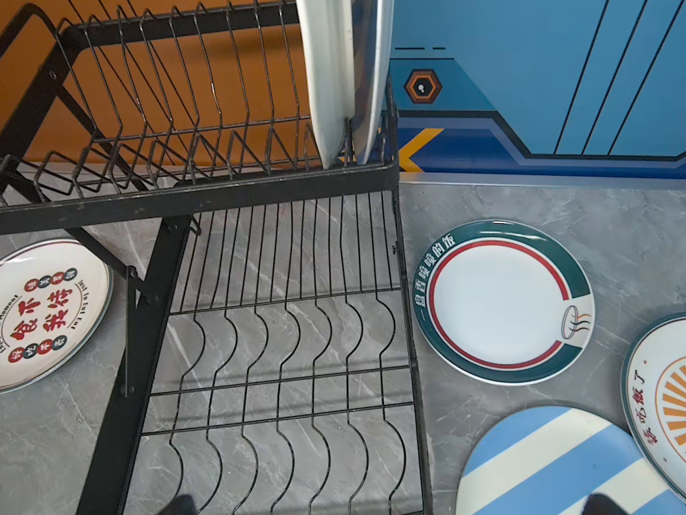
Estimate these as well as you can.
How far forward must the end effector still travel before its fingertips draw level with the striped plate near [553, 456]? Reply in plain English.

The striped plate near [553, 456] lies ahead of the gripper tips, along the gripper axis, by 0.201 meters.

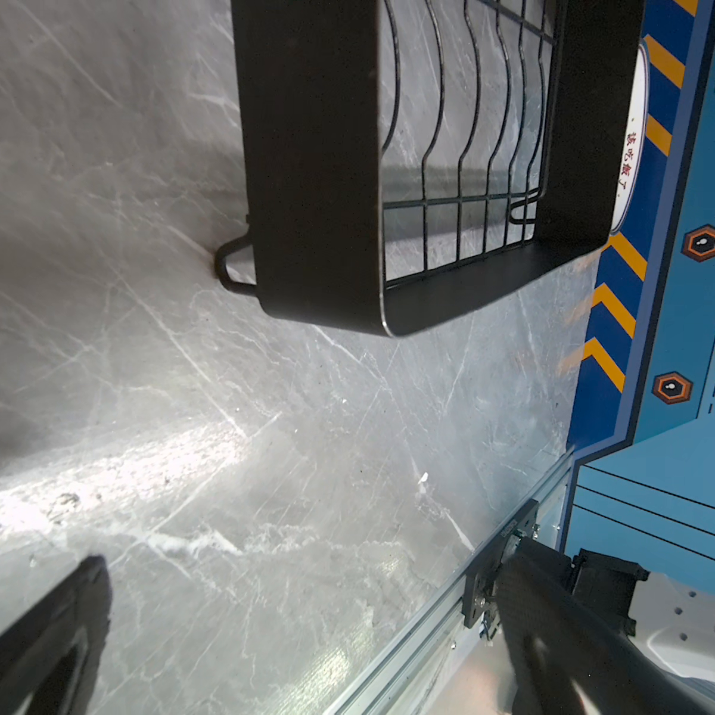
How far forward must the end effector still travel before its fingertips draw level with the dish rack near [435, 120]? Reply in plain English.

The dish rack near [435, 120] lies ahead of the gripper tips, along the gripper axis, by 0.198 meters.

